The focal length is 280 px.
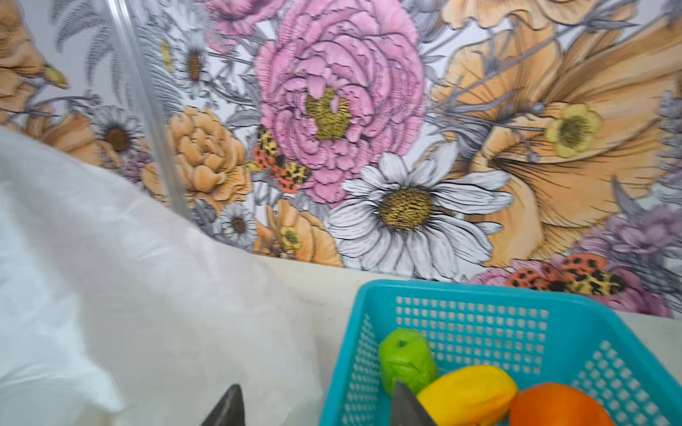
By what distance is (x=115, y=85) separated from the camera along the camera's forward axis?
0.64 metres

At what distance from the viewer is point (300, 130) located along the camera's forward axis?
590 mm

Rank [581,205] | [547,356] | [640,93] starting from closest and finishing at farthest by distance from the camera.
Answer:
[547,356], [640,93], [581,205]

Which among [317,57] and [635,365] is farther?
[317,57]

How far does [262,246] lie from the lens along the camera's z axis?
74.3 centimetres

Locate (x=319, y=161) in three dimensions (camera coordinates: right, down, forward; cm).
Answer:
(-4.7, -9.7, 59.7)

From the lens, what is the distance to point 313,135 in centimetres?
58.3

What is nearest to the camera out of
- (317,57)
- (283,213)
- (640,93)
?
(640,93)

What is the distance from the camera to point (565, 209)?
46.4 cm

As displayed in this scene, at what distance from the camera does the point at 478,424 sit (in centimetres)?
27.6

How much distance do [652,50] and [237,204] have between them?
745 millimetres

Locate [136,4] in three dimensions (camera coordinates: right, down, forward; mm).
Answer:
(-461, -438, 635)

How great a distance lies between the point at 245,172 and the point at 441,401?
0.59m

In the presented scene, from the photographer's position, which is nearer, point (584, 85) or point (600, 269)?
point (584, 85)

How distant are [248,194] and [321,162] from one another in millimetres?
227

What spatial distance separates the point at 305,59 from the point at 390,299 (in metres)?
0.43

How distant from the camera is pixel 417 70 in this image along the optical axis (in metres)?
0.48

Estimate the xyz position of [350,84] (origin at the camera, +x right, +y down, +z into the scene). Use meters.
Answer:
(0.014, -0.211, 0.526)

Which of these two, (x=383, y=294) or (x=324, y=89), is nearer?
(x=383, y=294)

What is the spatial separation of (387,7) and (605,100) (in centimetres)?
32.0

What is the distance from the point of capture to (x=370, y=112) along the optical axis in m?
0.53

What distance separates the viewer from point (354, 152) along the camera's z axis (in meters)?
0.56

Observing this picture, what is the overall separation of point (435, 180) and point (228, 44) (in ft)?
1.60
